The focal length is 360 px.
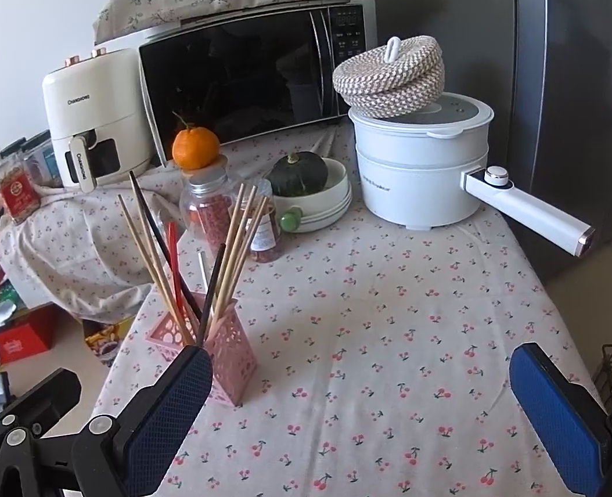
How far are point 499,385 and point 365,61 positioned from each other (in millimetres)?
494

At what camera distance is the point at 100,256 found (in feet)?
2.307

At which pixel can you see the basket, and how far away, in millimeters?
(227,354), 349 millimeters

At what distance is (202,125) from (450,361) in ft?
1.958

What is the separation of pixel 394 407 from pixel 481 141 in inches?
15.56

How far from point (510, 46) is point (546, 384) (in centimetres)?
63.6

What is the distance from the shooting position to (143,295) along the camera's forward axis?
775 mm

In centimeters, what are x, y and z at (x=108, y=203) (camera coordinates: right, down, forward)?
(-42.9, -9.3, 68.4)

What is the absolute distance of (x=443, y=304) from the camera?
43.0 cm

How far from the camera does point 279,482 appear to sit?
0.285 m

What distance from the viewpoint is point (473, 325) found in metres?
0.392

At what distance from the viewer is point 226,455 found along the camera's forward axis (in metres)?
0.316

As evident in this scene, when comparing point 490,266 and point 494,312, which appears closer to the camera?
point 494,312

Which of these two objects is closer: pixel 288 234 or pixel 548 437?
pixel 548 437

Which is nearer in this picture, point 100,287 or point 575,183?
point 575,183

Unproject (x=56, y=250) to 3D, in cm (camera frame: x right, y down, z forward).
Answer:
(-57.3, 0.6, 67.0)

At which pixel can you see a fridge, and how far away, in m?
(564,11), 0.379 m

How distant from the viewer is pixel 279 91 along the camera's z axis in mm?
668

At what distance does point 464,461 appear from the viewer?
26.2 centimetres
